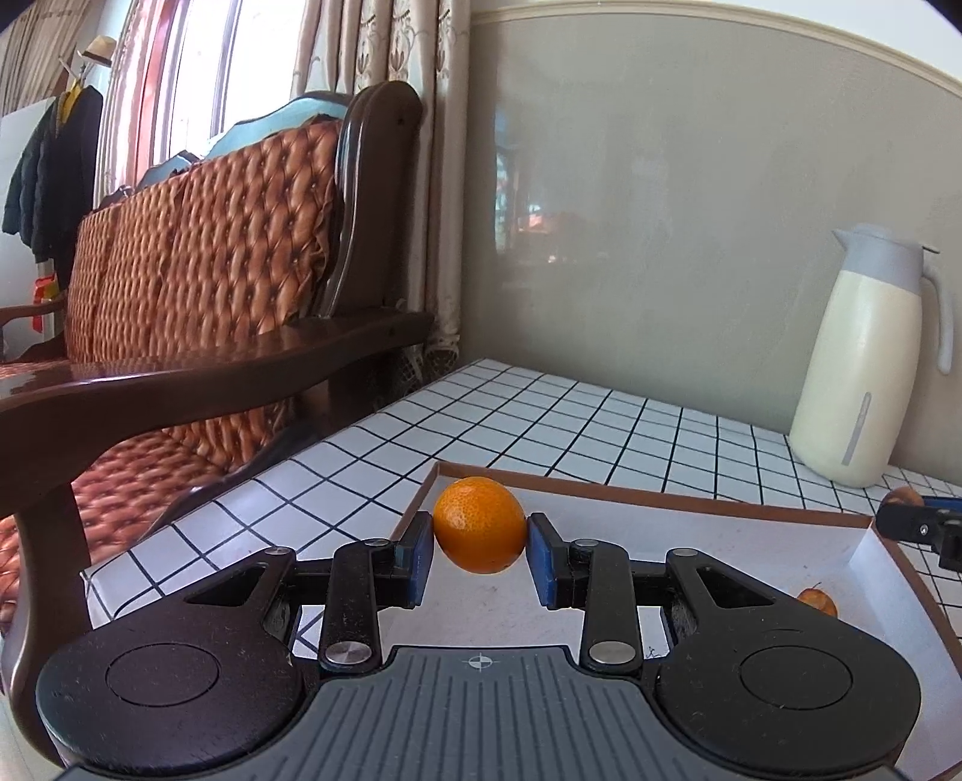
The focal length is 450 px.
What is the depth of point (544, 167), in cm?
55.9
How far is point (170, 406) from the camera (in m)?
0.299
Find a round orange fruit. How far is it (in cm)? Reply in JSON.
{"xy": [479, 521], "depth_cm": 13.2}
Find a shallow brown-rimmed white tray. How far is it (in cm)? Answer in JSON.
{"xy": [833, 551], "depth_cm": 24.2}
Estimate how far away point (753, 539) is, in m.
0.256
